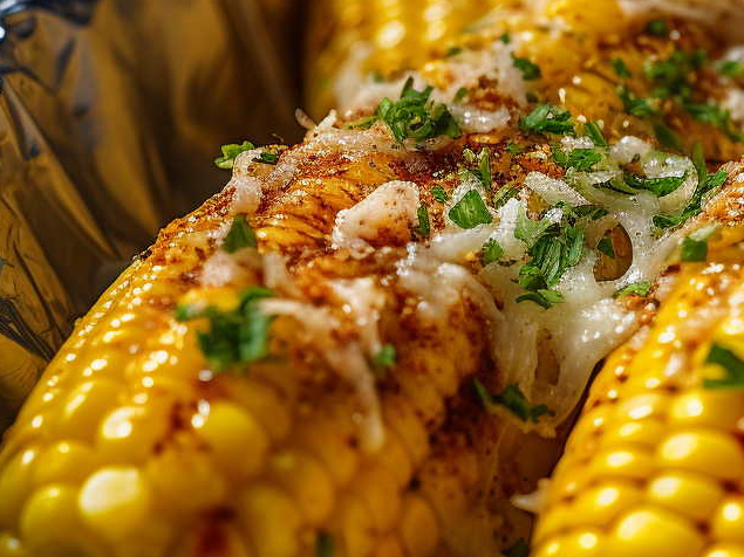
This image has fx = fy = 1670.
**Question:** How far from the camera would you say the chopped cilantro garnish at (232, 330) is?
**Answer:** ~20.7 cm

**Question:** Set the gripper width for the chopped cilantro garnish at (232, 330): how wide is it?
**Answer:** ~0.8 cm

